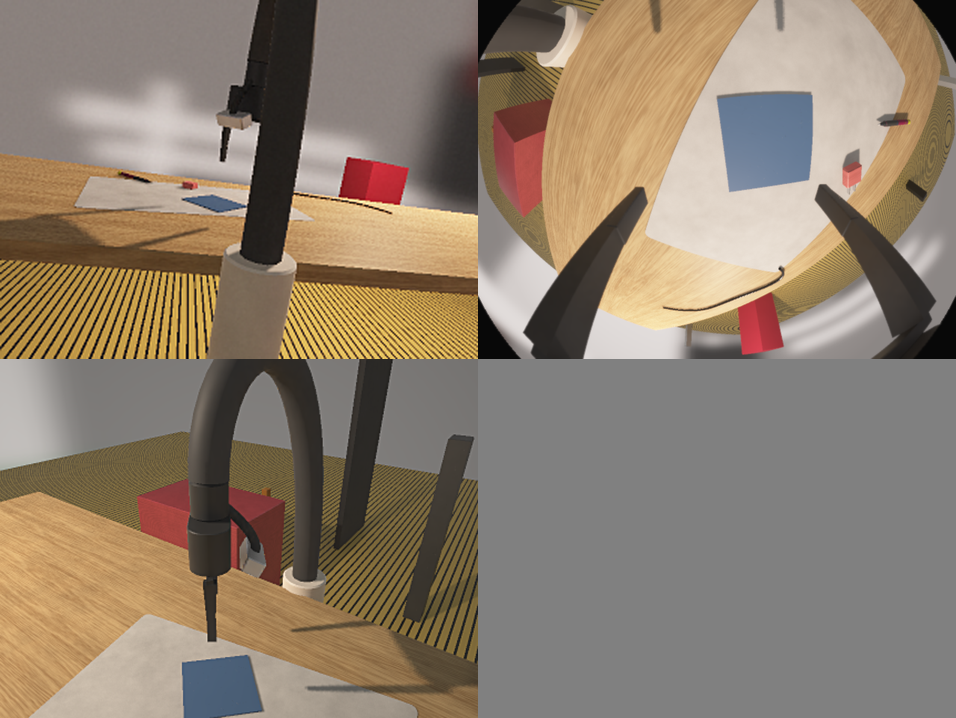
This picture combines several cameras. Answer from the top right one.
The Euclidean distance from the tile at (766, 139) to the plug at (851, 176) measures 13.9 cm.
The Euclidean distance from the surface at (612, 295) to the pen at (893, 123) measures 82.1 cm.
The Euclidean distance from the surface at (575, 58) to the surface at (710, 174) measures 23.5 cm.
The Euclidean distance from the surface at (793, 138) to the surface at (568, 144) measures 29.2 cm.
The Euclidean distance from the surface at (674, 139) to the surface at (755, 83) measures 10.3 cm.
